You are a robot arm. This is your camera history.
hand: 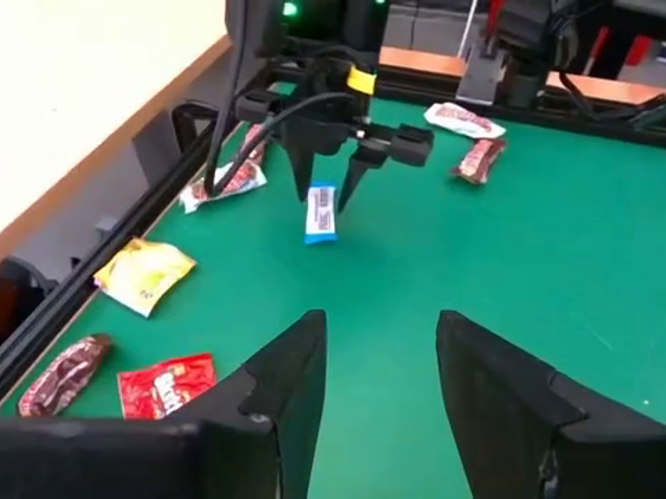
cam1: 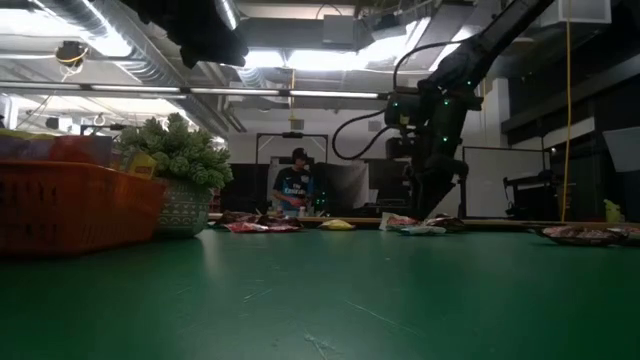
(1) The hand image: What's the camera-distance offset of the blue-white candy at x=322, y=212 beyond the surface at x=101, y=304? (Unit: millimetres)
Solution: about 73 mm
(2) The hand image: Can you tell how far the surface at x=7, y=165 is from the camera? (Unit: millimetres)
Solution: about 524 mm
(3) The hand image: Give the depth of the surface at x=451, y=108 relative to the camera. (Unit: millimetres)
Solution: about 611 mm
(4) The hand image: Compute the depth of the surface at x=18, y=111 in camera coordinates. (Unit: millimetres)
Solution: about 608 mm
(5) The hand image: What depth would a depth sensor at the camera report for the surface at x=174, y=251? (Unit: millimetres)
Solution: about 441 mm
